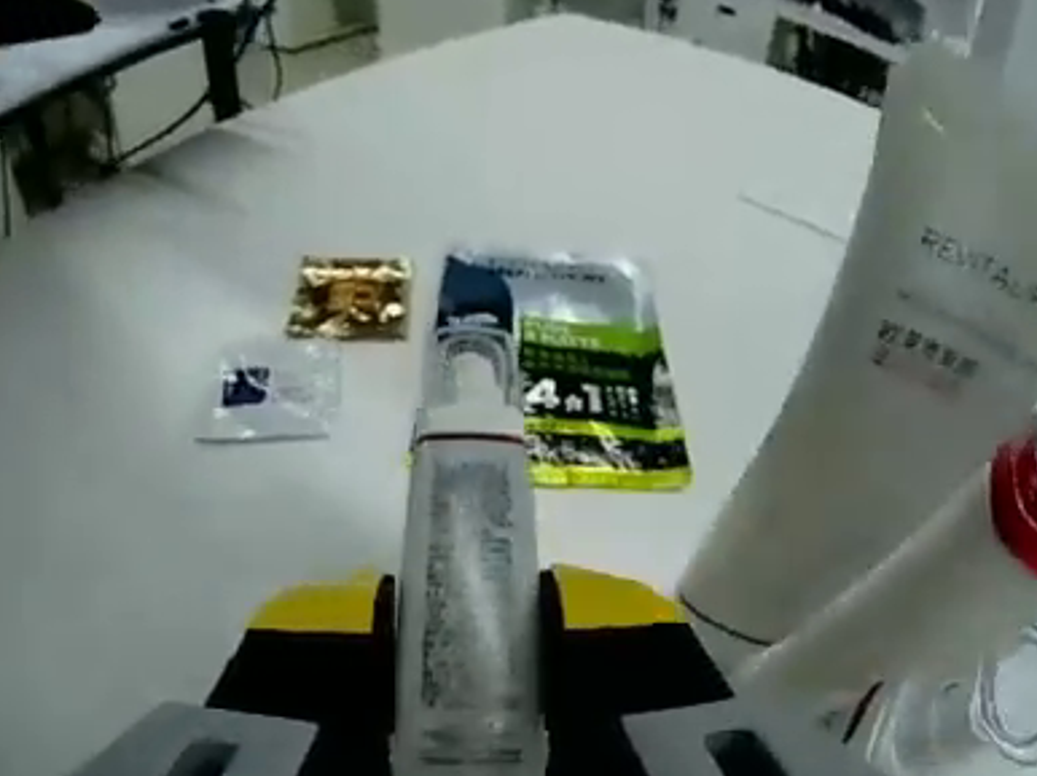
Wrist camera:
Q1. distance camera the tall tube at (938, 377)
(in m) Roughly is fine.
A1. 0.08 m

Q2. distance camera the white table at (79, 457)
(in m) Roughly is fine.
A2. 0.21 m

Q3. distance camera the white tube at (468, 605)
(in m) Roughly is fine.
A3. 0.10 m

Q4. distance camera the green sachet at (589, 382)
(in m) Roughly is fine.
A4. 0.26 m

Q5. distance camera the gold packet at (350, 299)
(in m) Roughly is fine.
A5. 0.30 m

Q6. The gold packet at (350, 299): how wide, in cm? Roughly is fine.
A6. 6 cm

